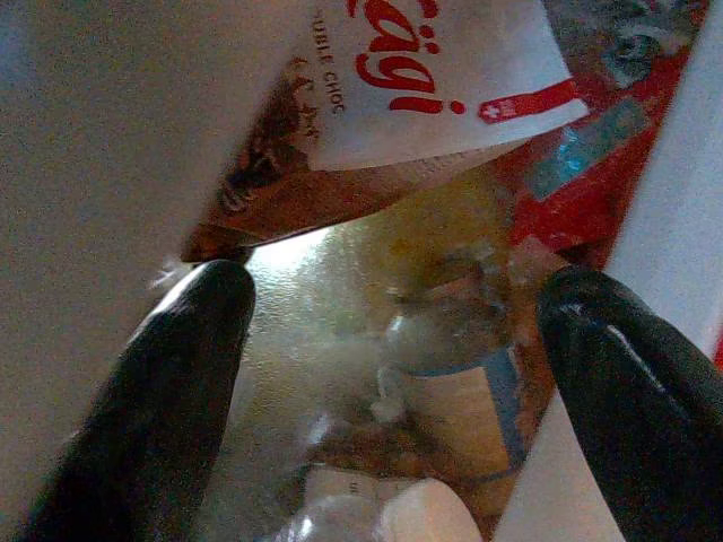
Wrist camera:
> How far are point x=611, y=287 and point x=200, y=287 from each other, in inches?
roughly 3 in
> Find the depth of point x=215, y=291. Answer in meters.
Depth: 0.09 m.
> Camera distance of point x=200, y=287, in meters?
I'd say 0.08 m.
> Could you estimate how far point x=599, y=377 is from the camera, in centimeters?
8 cm from the camera.
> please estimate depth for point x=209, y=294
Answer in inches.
It's roughly 3 in from the lens.
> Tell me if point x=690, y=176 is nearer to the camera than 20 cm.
Yes
